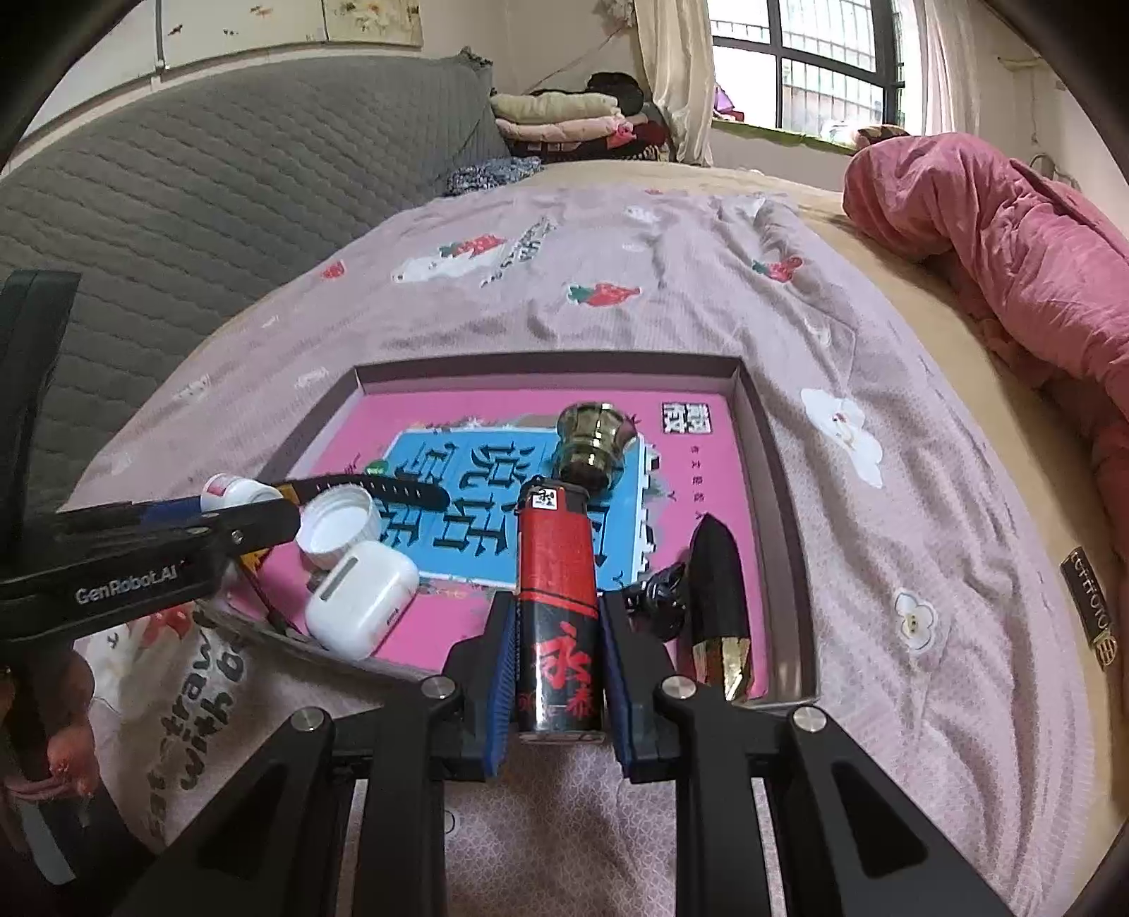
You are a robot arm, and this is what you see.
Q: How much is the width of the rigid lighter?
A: 2.1 cm
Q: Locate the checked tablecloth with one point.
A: not in this picture
